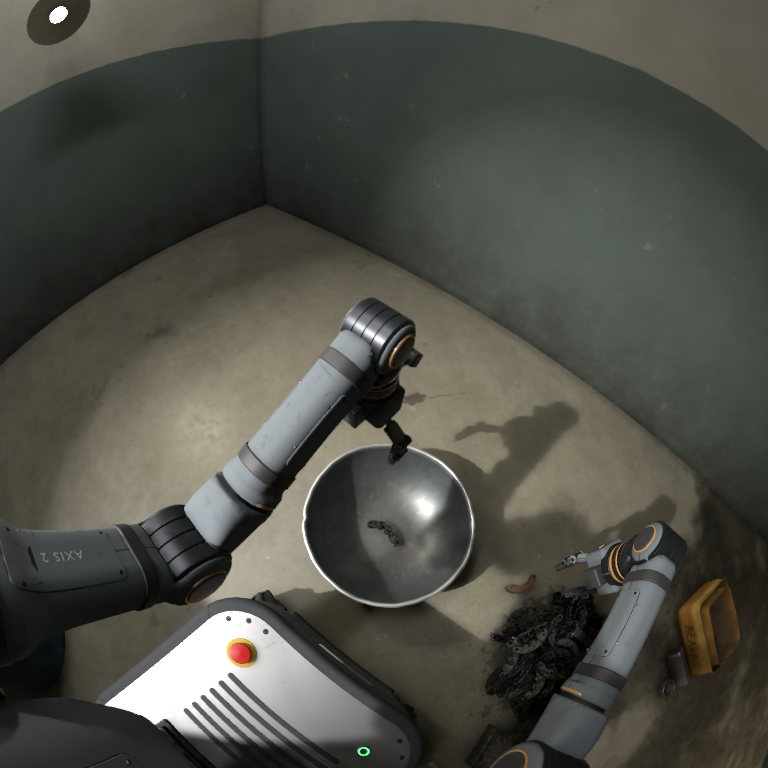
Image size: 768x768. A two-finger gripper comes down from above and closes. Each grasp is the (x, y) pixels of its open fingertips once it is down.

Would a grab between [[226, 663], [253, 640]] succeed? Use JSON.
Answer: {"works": true}

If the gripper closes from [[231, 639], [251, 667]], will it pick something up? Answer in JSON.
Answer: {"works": true}

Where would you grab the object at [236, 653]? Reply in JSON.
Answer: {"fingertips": [[231, 636], [250, 670]]}

